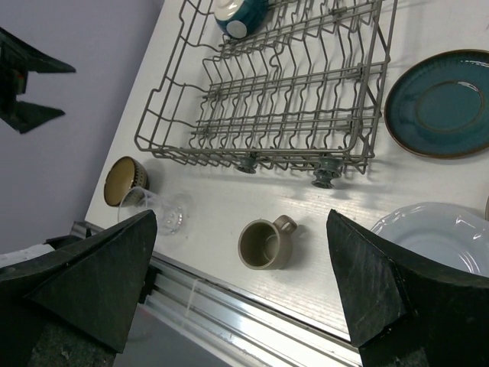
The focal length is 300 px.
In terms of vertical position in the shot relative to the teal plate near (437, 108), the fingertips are further down.
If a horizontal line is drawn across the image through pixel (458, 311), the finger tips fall above it.
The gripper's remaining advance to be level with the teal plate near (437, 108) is 0.223 metres.
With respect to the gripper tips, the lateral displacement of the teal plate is 0.232 metres to the right.
